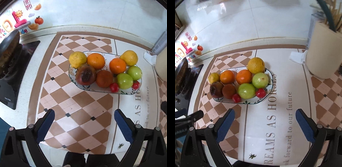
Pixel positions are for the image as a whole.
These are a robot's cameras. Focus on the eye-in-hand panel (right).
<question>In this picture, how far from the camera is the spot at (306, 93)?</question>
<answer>Approximately 25.2 cm.</answer>
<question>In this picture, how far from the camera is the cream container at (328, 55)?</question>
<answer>Approximately 16.4 cm.</answer>
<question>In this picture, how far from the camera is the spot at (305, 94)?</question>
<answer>Approximately 25.2 cm.</answer>
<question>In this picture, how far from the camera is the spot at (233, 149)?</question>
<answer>Approximately 20.8 cm.</answer>
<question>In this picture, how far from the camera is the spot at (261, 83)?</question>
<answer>Approximately 24.5 cm.</answer>
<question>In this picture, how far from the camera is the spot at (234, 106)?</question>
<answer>Approximately 28.9 cm.</answer>
